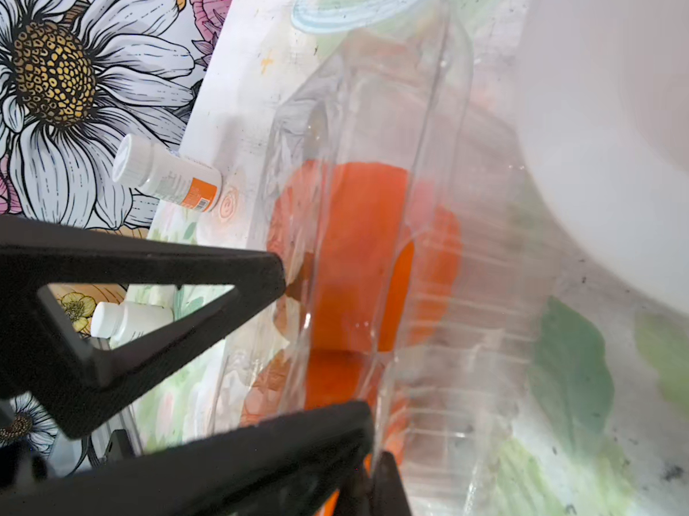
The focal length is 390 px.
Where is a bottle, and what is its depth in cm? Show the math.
Pixel: (149, 168)
Endpoints: (159, 197), (175, 155)
Size in the image = √((175 − 159)² + (197 − 155)²) = 45 px
Real size ≈ 3.7 cm
Depth = focal length × real size / size in the image = 390 × 3.7 / 45 = 32.1 cm
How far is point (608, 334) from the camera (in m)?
0.136
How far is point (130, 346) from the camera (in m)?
0.133
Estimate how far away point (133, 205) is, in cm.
52.5
